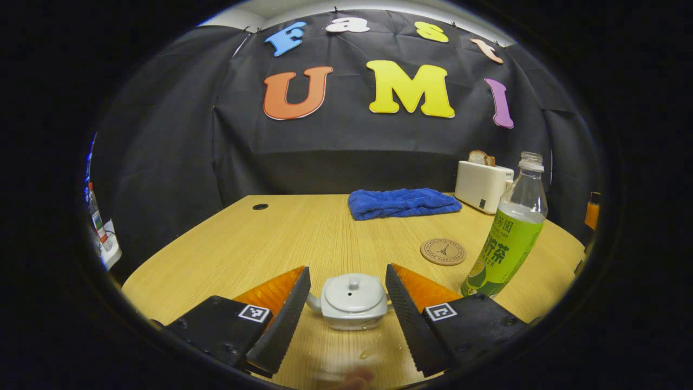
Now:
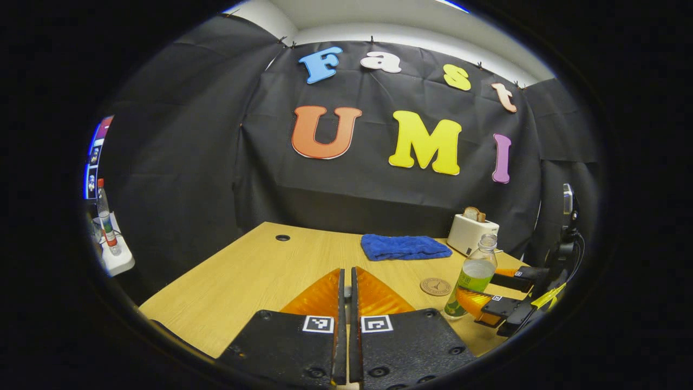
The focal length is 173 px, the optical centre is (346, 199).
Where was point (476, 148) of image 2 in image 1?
[468, 92]
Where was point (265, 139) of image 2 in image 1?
[237, 113]
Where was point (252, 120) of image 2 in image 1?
[223, 100]
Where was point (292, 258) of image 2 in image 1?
[266, 226]
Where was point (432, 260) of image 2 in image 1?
[437, 216]
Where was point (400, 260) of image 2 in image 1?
[395, 218]
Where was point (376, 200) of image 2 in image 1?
[361, 152]
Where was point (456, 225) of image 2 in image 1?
[462, 173]
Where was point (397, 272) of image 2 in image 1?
[390, 233]
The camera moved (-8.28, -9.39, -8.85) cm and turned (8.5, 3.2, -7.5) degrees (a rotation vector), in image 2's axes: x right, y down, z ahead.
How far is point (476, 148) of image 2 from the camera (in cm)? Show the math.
Same point in image 1: (468, 92)
Lens distortion: too large to triangulate
Estimated depth: about 63.7 cm
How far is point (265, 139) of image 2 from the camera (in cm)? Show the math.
Same point in image 1: (237, 113)
Lens distortion: too large to triangulate
Estimated depth: about 68.9 cm
